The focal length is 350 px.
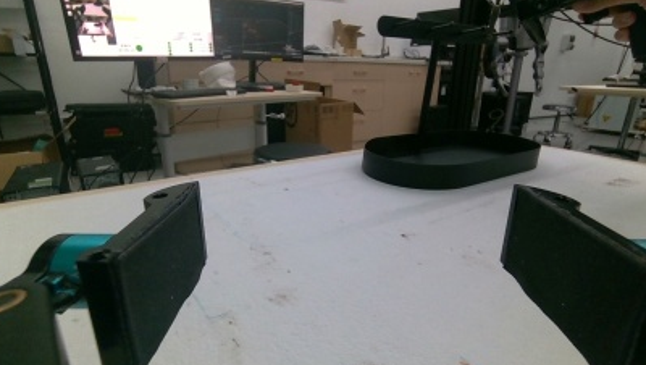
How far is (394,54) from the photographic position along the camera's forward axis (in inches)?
129.68

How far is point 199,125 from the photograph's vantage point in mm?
2337

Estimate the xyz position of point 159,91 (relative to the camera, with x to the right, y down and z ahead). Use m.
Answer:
(-0.732, -0.408, 1.549)

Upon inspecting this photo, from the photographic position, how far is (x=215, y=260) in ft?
0.870

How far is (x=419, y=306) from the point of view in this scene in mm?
222

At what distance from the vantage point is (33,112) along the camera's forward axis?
2.339 m

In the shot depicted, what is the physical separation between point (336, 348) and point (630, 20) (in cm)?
49.1

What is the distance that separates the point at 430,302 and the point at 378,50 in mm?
3359

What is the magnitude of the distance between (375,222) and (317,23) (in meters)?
2.971

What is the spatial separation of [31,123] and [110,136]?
3.047ft

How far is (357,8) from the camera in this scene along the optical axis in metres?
3.086

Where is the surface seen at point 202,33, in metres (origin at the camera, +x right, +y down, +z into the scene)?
(-0.623, -0.775, 1.801)

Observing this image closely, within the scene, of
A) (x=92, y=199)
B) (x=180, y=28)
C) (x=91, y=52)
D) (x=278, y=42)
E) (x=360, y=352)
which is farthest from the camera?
(x=278, y=42)

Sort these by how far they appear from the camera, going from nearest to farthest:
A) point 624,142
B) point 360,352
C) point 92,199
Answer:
1. point 360,352
2. point 92,199
3. point 624,142

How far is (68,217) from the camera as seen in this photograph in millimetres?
329

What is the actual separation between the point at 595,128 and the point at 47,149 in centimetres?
440.6

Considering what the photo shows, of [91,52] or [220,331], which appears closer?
[220,331]

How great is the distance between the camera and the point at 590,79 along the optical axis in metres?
3.811

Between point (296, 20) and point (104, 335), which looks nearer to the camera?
point (104, 335)

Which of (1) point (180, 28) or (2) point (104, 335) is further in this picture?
(1) point (180, 28)

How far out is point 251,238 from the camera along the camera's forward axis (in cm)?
30.1

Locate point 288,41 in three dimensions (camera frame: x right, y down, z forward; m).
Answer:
(-0.213, -0.868, 2.146)

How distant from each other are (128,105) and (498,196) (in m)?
2.107
